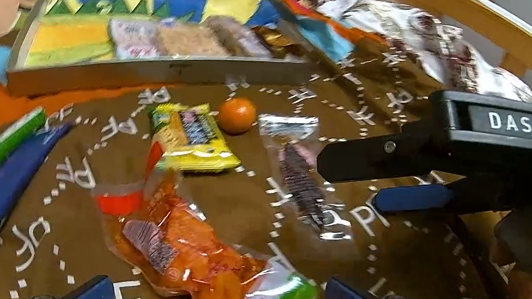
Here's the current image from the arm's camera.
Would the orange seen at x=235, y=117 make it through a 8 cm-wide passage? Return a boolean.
true
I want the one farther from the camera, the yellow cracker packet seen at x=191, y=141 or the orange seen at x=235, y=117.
the orange
